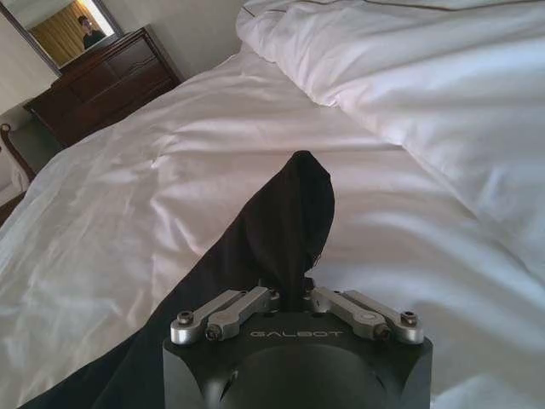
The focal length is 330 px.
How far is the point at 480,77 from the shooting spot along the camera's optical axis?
0.919 feet

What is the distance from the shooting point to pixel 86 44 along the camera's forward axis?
2.891 meters

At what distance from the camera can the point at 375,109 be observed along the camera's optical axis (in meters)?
0.383

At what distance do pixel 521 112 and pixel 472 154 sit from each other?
4.1 cm

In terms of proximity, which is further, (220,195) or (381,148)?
(220,195)

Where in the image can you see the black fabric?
(281,221)

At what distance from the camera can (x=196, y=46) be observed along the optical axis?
10.237ft

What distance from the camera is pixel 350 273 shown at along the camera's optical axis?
0.937 ft

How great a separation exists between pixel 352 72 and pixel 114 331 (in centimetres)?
46.2

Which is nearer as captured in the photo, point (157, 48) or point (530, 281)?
point (530, 281)

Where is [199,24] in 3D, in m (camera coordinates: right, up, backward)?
(-0.637, 1.673, -3.032)

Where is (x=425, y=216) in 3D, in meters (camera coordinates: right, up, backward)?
(0.141, -0.008, -0.301)

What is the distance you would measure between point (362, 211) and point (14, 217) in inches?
47.52

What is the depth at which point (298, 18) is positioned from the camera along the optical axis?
26.25 inches

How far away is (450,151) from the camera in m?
0.278

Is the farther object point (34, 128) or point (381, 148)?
point (34, 128)

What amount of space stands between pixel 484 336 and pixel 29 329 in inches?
24.15

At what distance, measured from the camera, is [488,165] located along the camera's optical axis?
0.802ft
